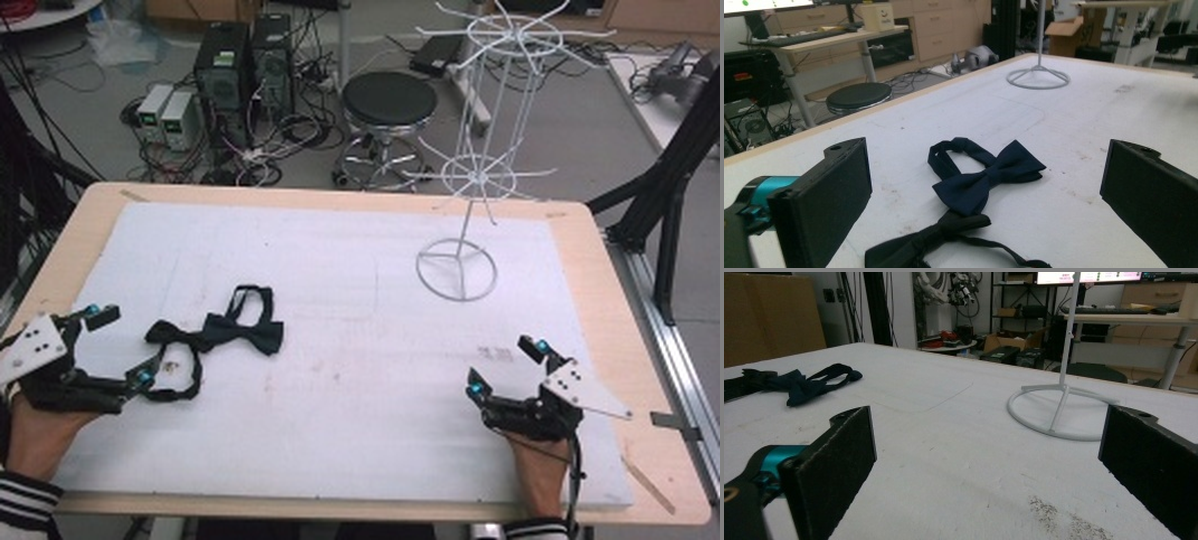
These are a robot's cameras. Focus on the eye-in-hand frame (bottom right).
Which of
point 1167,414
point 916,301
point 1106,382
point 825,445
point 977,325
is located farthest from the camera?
point 977,325

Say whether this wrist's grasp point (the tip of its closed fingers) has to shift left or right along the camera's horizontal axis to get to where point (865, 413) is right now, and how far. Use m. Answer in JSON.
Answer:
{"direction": "left", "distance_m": 0.045}

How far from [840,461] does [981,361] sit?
439 mm

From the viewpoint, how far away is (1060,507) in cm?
16.4

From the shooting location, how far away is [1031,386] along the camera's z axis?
335 mm

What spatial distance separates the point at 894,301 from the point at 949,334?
0.88 metres

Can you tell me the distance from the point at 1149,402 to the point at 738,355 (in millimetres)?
2033

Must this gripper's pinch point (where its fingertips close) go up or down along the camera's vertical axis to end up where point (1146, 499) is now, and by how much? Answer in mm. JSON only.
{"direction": "down", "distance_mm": 21}

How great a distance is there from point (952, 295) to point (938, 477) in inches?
123.42

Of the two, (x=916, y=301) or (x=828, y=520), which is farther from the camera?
(x=916, y=301)

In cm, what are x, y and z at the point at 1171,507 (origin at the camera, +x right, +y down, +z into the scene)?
(5.4, 2.6, 6.2)

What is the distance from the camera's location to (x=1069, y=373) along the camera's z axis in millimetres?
1111

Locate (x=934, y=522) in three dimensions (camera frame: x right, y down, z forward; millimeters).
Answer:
(-17, 75, 155)

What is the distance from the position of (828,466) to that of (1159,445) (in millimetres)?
89

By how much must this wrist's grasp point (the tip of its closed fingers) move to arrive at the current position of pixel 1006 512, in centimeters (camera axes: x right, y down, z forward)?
(2.1, 6.5, 4.9)

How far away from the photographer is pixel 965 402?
0.32 meters

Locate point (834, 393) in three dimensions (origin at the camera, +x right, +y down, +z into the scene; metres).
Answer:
(-0.186, -0.018, 0.354)

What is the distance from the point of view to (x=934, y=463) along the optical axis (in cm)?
20.8

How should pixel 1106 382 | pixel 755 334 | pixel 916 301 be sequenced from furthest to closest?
pixel 916 301 → pixel 755 334 → pixel 1106 382

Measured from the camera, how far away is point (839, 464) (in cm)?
7.2

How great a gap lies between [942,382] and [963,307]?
342.3 centimetres

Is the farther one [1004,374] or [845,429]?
[1004,374]

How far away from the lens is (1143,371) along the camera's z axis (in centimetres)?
205.9

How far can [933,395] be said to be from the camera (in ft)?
1.11

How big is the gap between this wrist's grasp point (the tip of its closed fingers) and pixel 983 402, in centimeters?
20.3

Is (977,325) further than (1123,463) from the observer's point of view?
Yes

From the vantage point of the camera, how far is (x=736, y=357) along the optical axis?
148.7 cm
